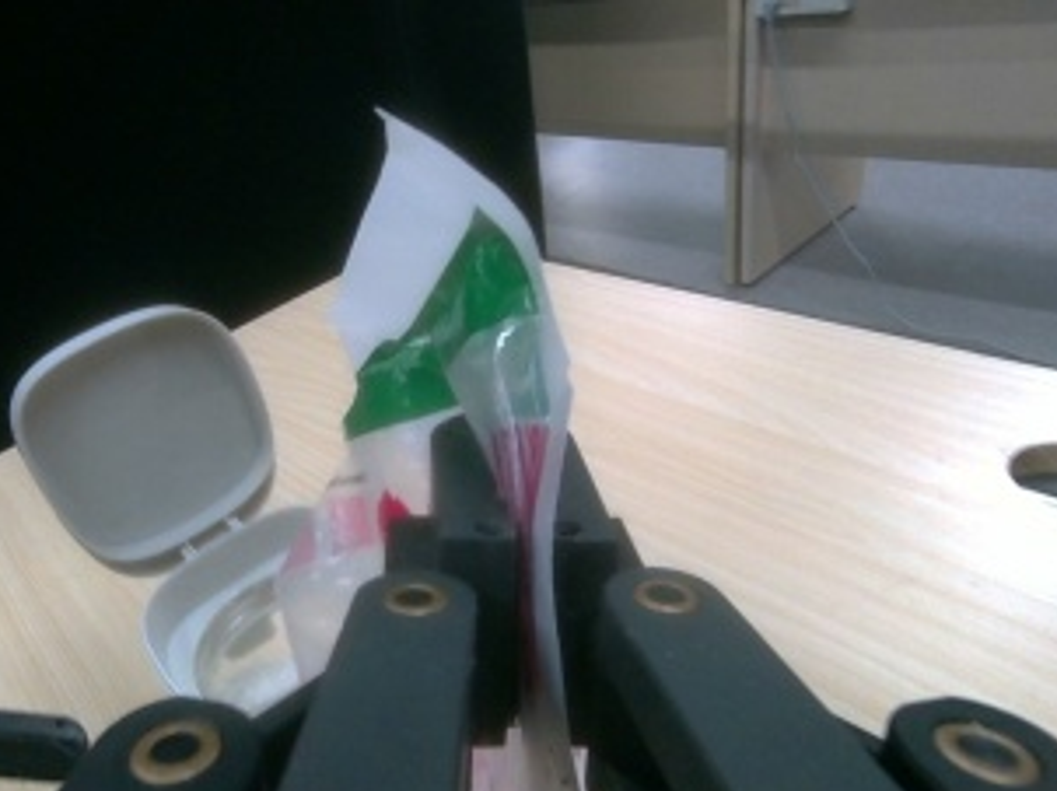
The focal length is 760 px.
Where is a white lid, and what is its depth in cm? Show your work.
Pixel: (141, 435)
Opposite edges: (46, 492), (250, 376)
Apparent span = sqrt((250 - 46)**2 + (492 - 376)**2) = 235 px
Real span ~ 7.1 cm
Depth = focal length * real span / apparent span = 760 * 7.1 / 235 = 23.0 cm
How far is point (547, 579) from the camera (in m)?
0.076
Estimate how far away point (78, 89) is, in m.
0.868
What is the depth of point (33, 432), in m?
0.216
